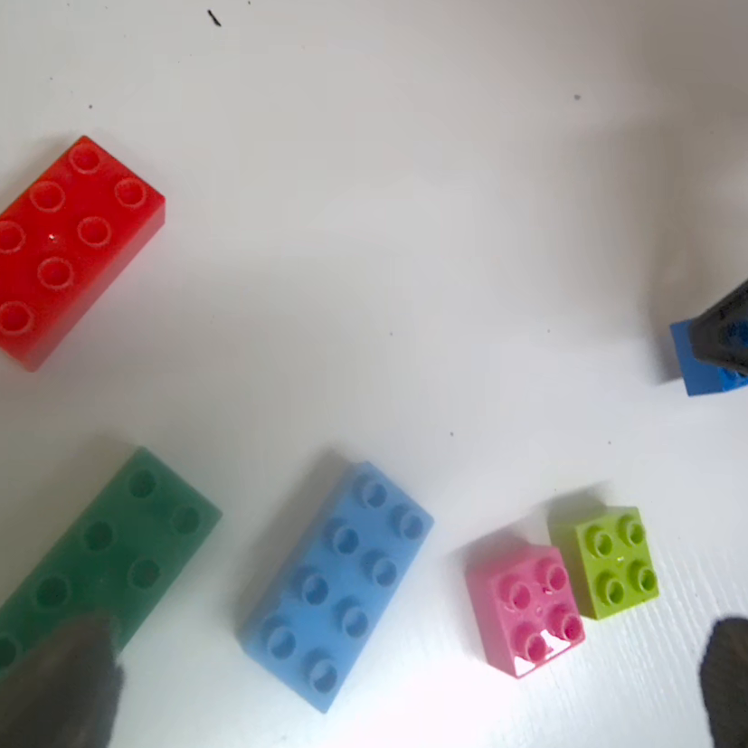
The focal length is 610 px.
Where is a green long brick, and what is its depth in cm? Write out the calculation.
Position in the image: (94, 563)
Edge pixels: (47, 553), (137, 630)
Apparent size = √((137 - 47)² + (630 - 553)²) = 118 px
Physical size ≈ 3.1 cm
Distance = focal length · physical size / apparent size = 610 · 3.1 / 118 = 16.0 cm
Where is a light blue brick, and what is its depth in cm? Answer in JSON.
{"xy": [339, 582], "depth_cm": 19.0}
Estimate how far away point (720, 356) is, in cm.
24.3
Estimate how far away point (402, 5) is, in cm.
27.9
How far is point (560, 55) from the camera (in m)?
0.31
